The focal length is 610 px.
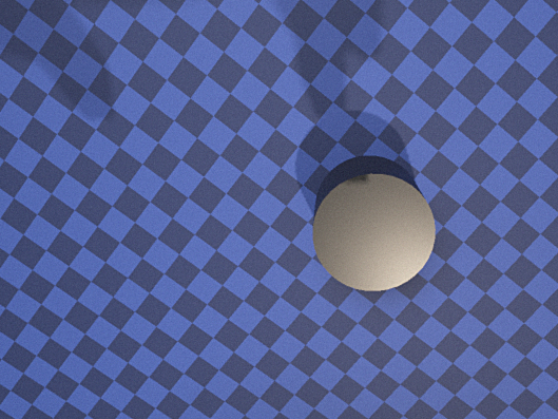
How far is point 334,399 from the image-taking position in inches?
10.69

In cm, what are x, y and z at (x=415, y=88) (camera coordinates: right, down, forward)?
(5.2, -4.7, 23.3)

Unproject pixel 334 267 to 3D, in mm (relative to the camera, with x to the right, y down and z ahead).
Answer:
(20, 21, 218)

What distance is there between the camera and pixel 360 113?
0.780ft

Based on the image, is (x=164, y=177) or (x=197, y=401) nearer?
(x=164, y=177)

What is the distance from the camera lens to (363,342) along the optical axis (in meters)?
0.263

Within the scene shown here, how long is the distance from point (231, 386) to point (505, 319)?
0.404ft

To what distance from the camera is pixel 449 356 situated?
262 millimetres

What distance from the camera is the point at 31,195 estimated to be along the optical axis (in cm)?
25.8

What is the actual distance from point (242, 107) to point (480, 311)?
131 mm

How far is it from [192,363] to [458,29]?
0.177 m

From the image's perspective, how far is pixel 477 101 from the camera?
0.233 meters

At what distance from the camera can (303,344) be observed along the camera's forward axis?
26.6cm

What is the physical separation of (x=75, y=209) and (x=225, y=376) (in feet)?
0.314

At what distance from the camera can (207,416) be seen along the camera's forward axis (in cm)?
27.9
